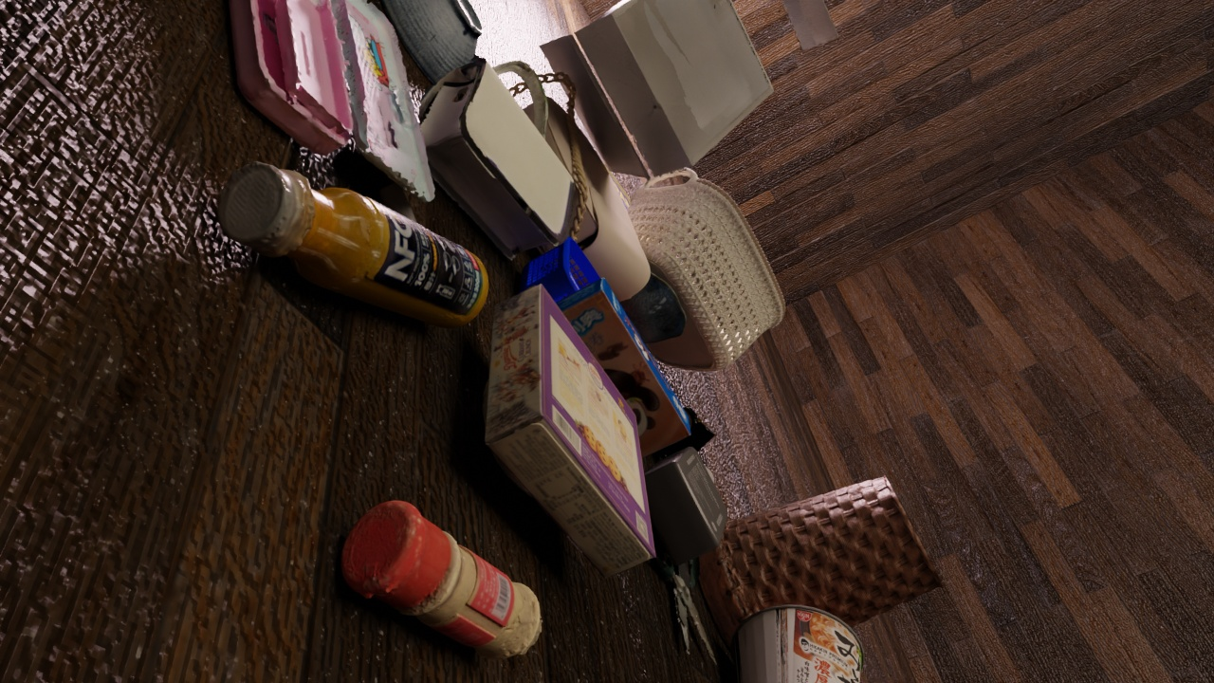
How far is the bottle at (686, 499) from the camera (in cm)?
83.6
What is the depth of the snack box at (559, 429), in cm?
58.2
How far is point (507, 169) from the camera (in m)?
0.736
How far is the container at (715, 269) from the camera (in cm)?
110.6
